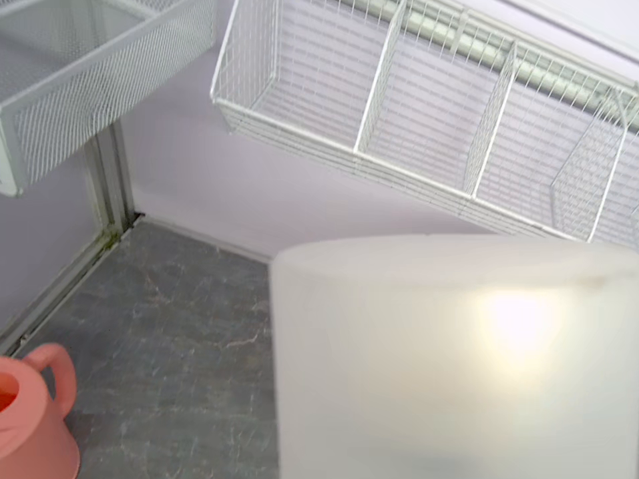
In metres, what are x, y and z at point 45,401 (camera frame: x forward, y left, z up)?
(0.421, 0.209, -0.125)

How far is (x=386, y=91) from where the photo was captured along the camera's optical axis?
1.754 ft

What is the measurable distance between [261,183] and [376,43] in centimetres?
24.6

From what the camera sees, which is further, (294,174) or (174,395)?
(294,174)

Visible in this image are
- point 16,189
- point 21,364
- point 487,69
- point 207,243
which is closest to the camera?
point 16,189

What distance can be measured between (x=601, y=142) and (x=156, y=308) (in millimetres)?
579

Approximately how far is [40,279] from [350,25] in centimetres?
48.3

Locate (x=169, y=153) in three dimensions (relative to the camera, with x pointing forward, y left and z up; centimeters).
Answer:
(69.1, 18.5, 10.2)

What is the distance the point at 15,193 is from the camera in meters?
0.343

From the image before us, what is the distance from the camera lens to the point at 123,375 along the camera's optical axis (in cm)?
57.2

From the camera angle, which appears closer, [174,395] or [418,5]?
[418,5]

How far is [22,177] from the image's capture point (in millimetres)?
343

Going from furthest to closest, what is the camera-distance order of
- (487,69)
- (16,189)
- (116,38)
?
(487,69) → (116,38) → (16,189)

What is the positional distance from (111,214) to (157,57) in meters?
0.366

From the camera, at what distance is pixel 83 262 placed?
2.369ft

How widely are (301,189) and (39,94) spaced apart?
35.0 centimetres

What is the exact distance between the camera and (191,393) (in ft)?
1.853

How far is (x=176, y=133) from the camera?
0.669 meters

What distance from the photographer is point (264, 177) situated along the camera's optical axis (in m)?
0.661

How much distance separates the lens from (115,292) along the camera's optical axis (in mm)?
654

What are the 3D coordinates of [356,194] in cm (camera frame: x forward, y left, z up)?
(62.7, -5.5, 5.5)

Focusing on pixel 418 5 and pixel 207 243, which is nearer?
pixel 418 5

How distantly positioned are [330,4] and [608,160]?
13.61 inches
